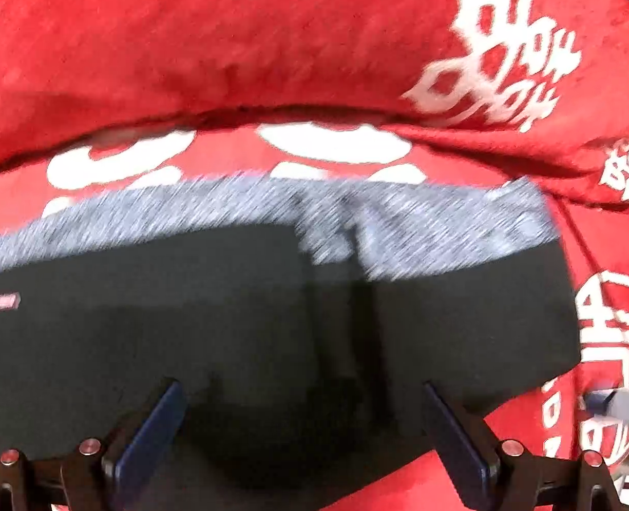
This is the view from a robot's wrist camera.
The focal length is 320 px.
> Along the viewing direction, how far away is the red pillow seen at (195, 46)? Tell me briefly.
The camera sees the red pillow seen at (195, 46) at a depth of 153mm.
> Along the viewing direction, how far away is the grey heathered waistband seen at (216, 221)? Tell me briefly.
The camera sees the grey heathered waistband seen at (216, 221) at a depth of 179mm.
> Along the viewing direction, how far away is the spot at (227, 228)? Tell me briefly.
The camera sees the spot at (227, 228) at a depth of 180mm.
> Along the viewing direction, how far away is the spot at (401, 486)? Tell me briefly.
The camera sees the spot at (401, 486) at a depth of 166mm.
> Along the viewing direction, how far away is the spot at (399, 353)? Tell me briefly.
The camera sees the spot at (399, 353) at a depth of 171mm.
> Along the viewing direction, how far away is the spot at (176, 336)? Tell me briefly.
The camera sees the spot at (176, 336) at a depth of 158mm.
